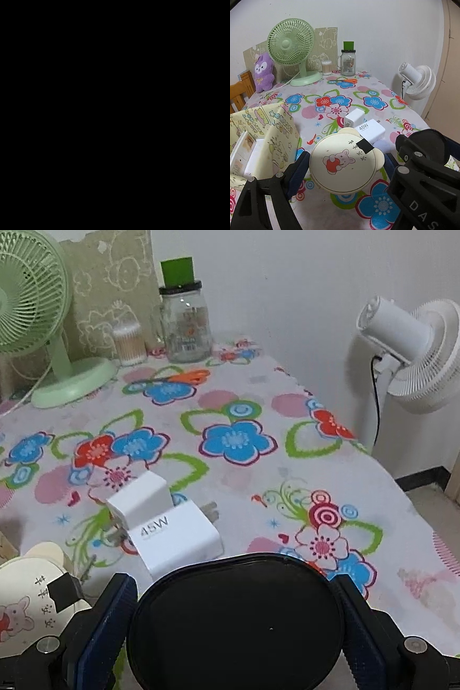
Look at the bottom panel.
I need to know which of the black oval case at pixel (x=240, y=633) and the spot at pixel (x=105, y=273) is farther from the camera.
That's the spot at pixel (x=105, y=273).
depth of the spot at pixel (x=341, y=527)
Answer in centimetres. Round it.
Depth: 24 centimetres.
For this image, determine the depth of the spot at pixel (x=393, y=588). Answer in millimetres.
Its depth is about 195 millimetres.
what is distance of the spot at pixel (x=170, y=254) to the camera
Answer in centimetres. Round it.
Depth: 55 centimetres.
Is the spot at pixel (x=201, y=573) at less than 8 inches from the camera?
Yes
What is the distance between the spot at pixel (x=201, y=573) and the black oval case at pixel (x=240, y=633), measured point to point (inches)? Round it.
About 1 inch apart.
